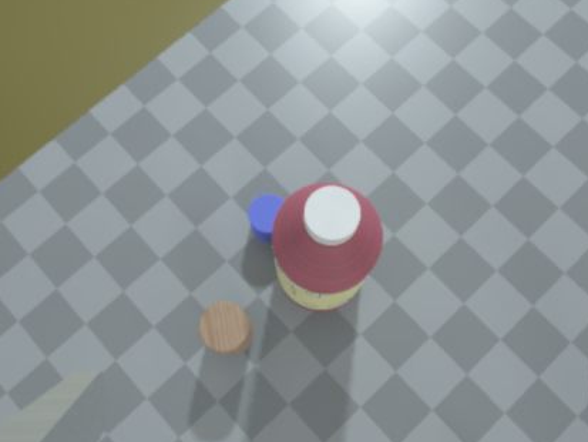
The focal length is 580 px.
Question: How far back from the lens is point 474,267 (cm)?
Answer: 46.8 centimeters.

Question: How far back from the lens is the cylinder @ 225,328 (cm)?
Answer: 40.3 centimeters.

Question: How far back from the lens is the bottle @ 323,248 (cm)?
Answer: 32.7 centimeters.

Question: How far back from the lens is point 138,305 (cm)?
Answer: 46.0 centimeters.

Question: How far back from the lens is point 340,437 (cm)?
Answer: 43.4 centimeters.

Question: How far back from the lens is point 343,253 (cm)?
Answer: 33.1 centimeters.

